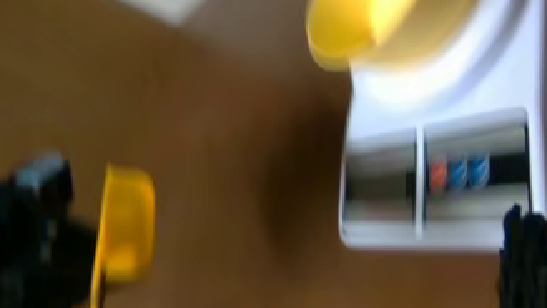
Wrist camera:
The side of the gripper that the scale seen at column 449, row 64 is on is the right.
The remaining forward travel before the fingers are even with the scale seen at column 449, row 64 is 8.5 in.
